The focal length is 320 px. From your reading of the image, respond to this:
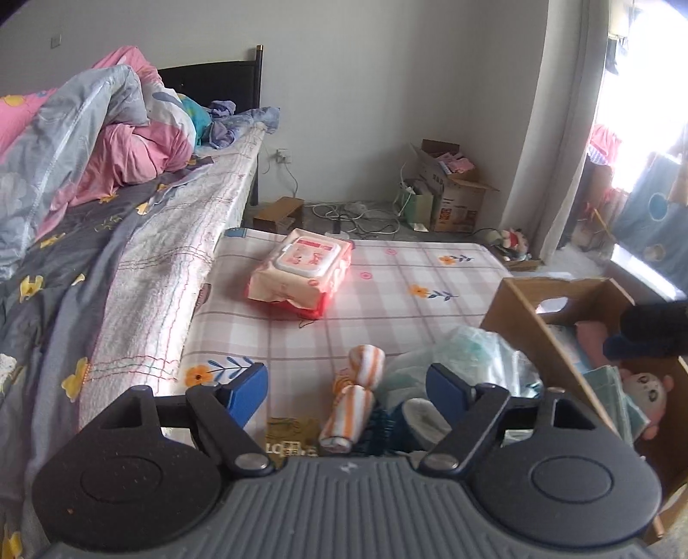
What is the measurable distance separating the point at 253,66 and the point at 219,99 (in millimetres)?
262

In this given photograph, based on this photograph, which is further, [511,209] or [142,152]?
[511,209]

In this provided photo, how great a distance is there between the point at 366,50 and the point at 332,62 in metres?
0.210

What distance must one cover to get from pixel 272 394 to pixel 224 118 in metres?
1.380

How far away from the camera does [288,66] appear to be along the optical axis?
56.11 inches

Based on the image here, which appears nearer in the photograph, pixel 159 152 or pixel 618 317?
pixel 618 317

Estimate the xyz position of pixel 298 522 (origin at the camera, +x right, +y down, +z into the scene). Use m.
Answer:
(-0.008, 0.039, 0.044)

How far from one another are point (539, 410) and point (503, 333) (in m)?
0.333

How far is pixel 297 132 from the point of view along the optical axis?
1.688 metres

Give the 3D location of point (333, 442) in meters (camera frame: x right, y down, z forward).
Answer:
(-0.012, 0.133, 0.265)

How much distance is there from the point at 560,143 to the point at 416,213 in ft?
3.174

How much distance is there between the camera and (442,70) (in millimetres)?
1541

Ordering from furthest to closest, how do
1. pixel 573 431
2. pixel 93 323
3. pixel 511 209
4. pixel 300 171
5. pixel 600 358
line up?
pixel 300 171
pixel 511 209
pixel 600 358
pixel 93 323
pixel 573 431

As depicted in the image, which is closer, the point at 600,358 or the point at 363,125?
the point at 600,358

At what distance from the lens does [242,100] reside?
4.741 ft

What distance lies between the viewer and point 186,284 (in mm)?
408

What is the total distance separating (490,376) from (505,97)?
1774 millimetres

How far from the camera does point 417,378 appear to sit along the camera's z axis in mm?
302

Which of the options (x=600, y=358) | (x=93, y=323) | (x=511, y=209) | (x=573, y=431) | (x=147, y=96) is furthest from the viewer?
(x=511, y=209)

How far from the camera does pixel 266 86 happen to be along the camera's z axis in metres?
1.478

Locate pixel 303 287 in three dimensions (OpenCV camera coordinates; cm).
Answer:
(-5.9, -0.9, 43.3)

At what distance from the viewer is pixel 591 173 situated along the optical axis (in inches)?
58.89

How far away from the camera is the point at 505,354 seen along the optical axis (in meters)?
0.294
